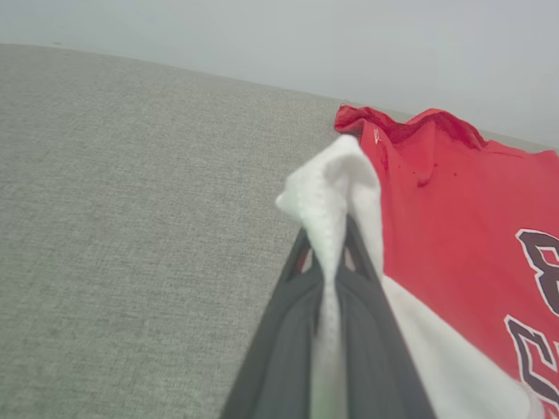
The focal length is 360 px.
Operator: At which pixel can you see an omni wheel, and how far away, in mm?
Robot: not found
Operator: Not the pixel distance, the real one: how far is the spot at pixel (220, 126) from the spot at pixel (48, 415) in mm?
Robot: 223 millimetres
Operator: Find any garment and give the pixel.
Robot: (330, 189)
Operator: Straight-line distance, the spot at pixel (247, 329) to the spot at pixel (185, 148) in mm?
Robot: 153 millimetres
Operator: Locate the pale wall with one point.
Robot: (386, 13)
